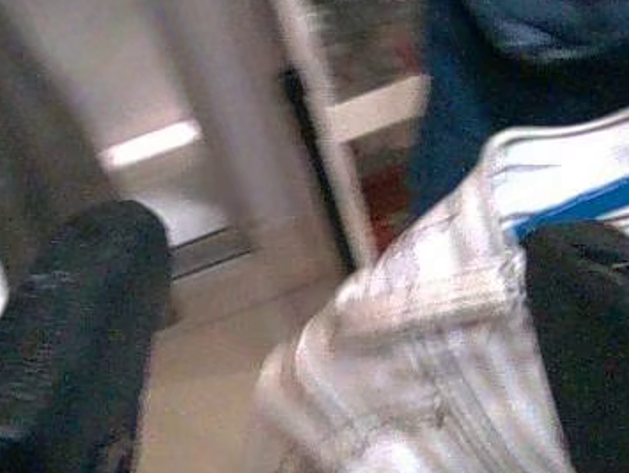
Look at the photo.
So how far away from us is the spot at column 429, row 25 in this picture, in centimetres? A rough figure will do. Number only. 79
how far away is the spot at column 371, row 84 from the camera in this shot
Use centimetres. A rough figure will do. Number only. 105
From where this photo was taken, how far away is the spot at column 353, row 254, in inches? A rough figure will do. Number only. 31
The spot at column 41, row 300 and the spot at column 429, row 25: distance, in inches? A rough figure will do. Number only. 30
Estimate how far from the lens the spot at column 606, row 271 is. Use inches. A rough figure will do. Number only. 3
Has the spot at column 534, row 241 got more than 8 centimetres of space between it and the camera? Yes
